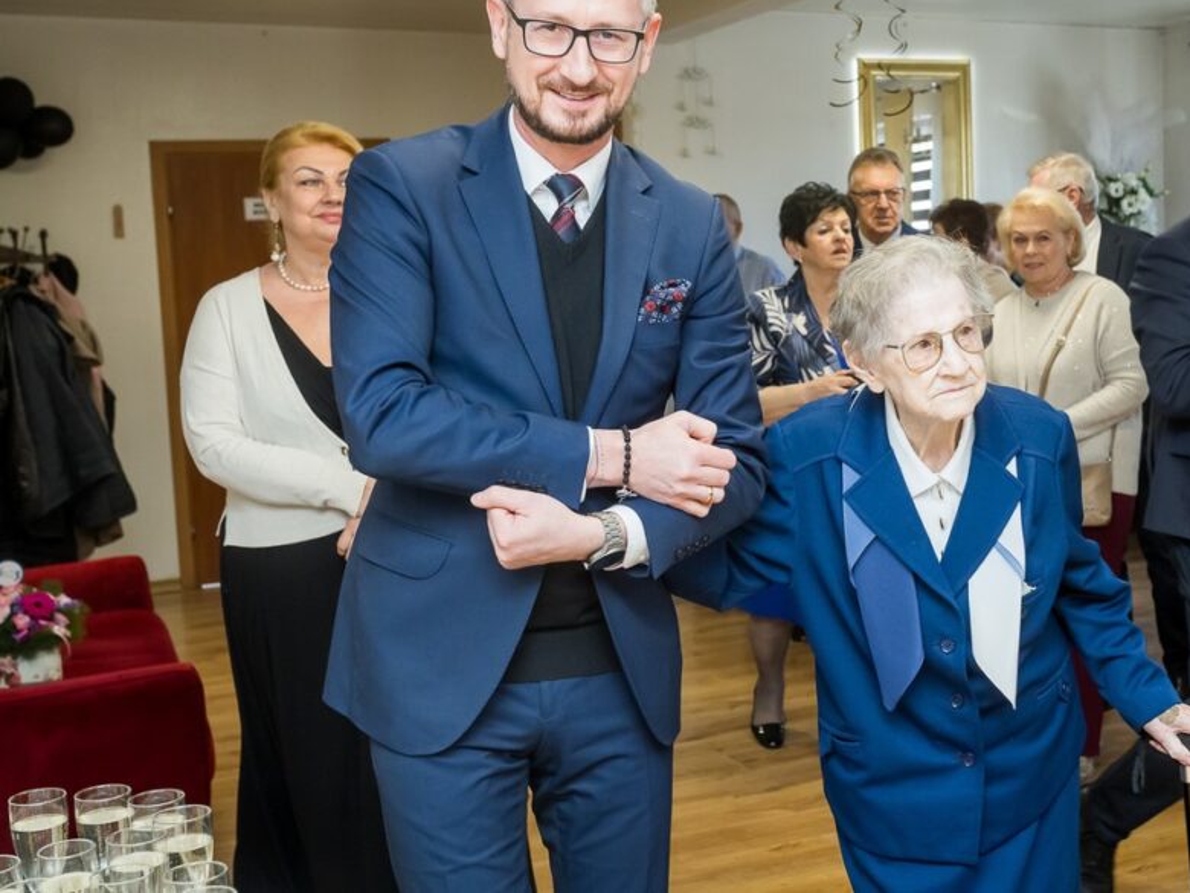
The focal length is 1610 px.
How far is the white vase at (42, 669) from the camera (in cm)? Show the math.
Edge pixels: (15, 670), (63, 664)
Physical size ≈ 12.3 cm
Size in the image = √((63 - 15)² + (670 - 664)²) = 48 px
Depth = focal length × physical size / size in the image = 1610 × 12.3 / 48 = 412.6 cm
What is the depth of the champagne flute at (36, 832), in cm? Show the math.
Edge pixels: (34, 788), (34, 874)
Physical size ≈ 11.8 cm
Size in the image = 874 - 788 = 86 px
Depth = focal length × physical size / size in the image = 1610 × 11.8 / 86 = 220.9 cm
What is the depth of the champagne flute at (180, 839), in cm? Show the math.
Edge pixels: (184, 804), (183, 863)
Physical size ≈ 7.9 cm
Size in the image = √((184 - 183)² + (863 - 804)²) = 59 px
Depth = focal length × physical size / size in the image = 1610 × 7.9 / 59 = 215.6 cm
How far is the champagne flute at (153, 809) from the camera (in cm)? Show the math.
Edge pixels: (129, 804), (185, 802)
Physical size ≈ 8.2 cm
Size in the image = √((185 - 129)² + (804 - 802)²) = 56 px
Depth = focal length × physical size / size in the image = 1610 × 8.2 / 56 = 235.7 cm
